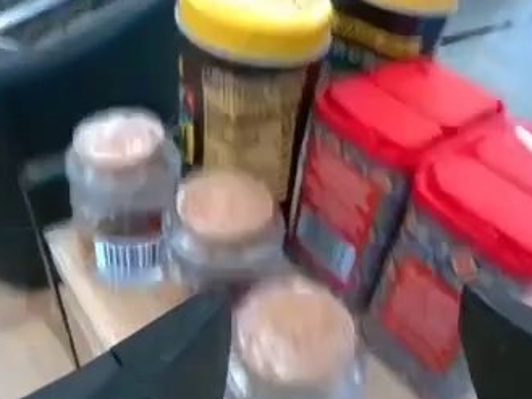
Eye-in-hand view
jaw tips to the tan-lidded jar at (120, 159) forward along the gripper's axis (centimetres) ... 6.9
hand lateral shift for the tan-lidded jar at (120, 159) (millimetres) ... left: 68
